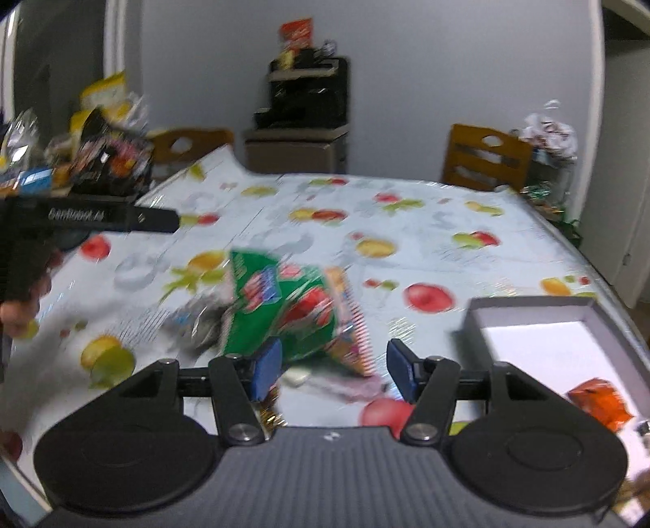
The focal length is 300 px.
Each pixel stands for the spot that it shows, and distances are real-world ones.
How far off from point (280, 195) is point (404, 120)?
101.1 cm

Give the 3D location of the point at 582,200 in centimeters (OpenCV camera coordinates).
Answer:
(142.7, -39.6, 123.4)

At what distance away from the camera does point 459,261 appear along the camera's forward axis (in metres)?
0.41

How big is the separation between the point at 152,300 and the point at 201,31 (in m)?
1.77

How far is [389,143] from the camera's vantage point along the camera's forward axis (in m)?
1.41

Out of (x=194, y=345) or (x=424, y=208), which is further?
(x=424, y=208)

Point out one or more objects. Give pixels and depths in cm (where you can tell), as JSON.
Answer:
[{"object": "crinkled silvery wrapper", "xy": [199, 321], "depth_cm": 25.3}, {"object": "green snack bag", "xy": [280, 309], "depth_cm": 20.8}, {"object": "grey box", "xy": [528, 303], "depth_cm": 27.2}, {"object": "fruit-print tablecloth", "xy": [406, 228], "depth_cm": 49.8}, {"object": "orange wrapped snack", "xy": [601, 402]}]

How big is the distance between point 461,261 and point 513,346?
17.3 cm

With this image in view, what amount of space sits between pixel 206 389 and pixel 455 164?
1.52 meters

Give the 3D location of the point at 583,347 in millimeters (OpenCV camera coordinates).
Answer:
(289, 88, 246)

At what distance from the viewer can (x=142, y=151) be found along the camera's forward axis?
59.1cm

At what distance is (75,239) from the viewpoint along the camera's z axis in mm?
439

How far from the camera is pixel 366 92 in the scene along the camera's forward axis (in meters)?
1.29

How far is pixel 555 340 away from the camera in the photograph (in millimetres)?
261

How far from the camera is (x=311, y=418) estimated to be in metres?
0.21

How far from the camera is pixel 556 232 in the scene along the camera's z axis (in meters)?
0.44

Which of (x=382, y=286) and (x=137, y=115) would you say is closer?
(x=382, y=286)

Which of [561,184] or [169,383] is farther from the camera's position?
[561,184]
